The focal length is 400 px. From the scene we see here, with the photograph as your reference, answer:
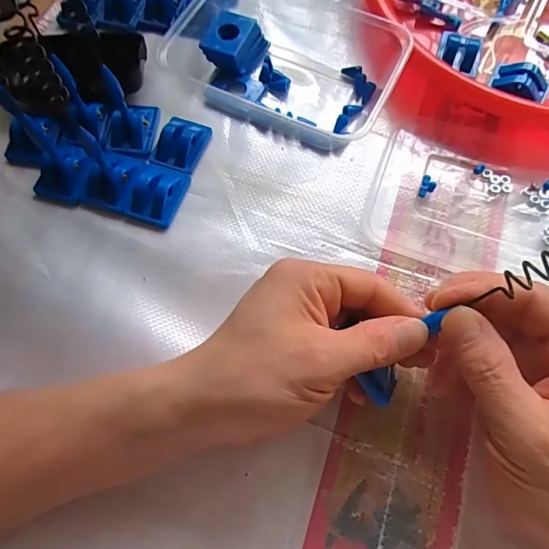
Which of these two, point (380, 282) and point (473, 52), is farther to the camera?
point (473, 52)

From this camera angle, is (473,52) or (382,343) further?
(473,52)

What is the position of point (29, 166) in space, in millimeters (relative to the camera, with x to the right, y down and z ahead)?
(-187, -82, 308)

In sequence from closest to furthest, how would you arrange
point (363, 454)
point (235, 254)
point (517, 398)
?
point (517, 398) → point (363, 454) → point (235, 254)

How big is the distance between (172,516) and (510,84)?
0.38 meters

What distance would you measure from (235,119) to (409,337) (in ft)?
0.74

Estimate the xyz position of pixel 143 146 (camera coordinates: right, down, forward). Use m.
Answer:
(-0.100, -0.097, 0.307)

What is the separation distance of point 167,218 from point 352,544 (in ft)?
0.75

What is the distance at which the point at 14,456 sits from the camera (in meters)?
0.18

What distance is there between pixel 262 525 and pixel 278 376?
0.10 m

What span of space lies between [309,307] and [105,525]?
0.508ft

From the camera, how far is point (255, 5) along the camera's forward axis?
37.4cm

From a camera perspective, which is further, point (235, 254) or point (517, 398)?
point (235, 254)

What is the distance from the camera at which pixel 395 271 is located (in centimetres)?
27.2

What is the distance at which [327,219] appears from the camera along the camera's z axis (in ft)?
0.94

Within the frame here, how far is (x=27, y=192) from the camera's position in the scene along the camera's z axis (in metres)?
0.30

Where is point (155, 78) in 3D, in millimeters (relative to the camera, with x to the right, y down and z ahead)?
(-100, -165, 339)

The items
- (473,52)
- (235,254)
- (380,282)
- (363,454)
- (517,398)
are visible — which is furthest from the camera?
(473,52)

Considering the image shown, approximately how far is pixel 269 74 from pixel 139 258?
0.18 meters

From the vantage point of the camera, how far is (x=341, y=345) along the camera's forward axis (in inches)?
6.95

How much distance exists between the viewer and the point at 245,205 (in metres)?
0.29

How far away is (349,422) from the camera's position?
236 mm

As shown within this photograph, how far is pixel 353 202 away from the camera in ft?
0.95
